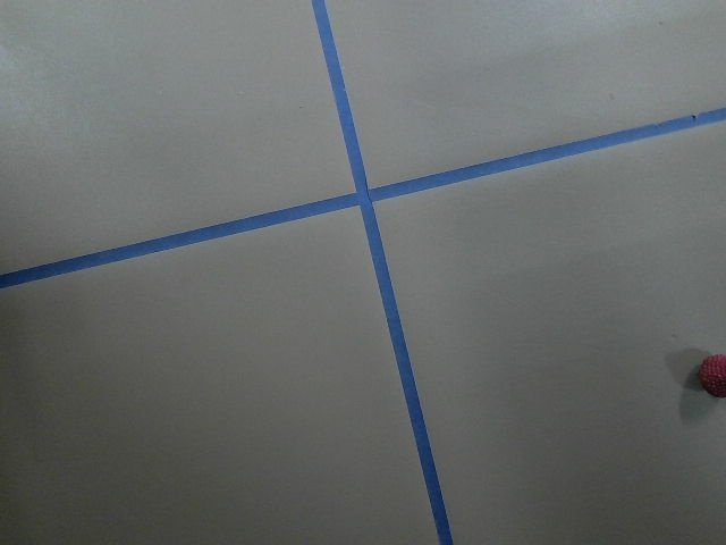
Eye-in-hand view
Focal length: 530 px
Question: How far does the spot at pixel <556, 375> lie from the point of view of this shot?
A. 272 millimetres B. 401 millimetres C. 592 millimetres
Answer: B

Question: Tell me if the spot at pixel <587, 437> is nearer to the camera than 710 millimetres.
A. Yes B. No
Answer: A

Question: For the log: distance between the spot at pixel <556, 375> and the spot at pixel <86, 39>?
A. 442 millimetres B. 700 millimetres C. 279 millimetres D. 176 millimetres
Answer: A

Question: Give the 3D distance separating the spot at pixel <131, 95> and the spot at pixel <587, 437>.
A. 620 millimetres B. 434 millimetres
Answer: B

